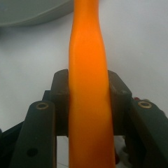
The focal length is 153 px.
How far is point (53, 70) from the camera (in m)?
0.165
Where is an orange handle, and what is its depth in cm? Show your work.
Position in the image: (88, 70)
Opposite edges: (68, 84), (108, 84)
Size in the image = 108 - 68 = 40 px
Real size: about 2.2 cm
Depth = focal length * real size / size in the image = 153 * 2.2 / 40 = 8.4 cm
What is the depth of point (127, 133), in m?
0.076
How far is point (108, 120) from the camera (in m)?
0.076
